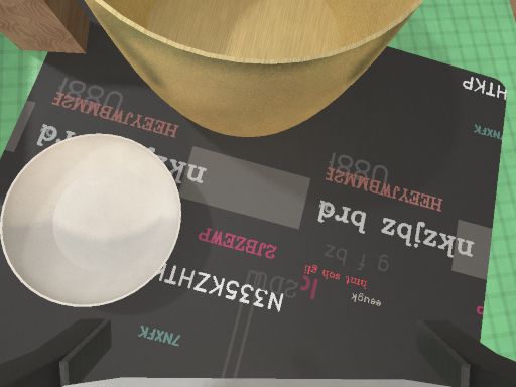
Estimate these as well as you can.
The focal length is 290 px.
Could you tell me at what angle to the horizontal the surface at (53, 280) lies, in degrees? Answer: Around 49°
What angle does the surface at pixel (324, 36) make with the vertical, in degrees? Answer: Around 90°
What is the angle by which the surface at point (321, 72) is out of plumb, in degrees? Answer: Around 0°
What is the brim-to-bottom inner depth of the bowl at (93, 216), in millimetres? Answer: Around 23mm
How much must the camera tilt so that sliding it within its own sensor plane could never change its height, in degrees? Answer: Around 11°
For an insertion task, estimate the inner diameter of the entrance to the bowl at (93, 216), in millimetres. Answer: Around 117mm
